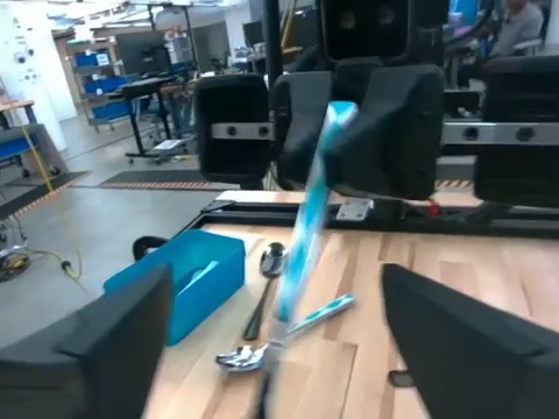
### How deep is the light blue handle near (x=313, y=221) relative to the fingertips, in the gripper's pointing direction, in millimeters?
The light blue handle near (x=313, y=221): 19 millimeters.

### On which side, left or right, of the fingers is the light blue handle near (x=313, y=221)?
Right, judging by the image.

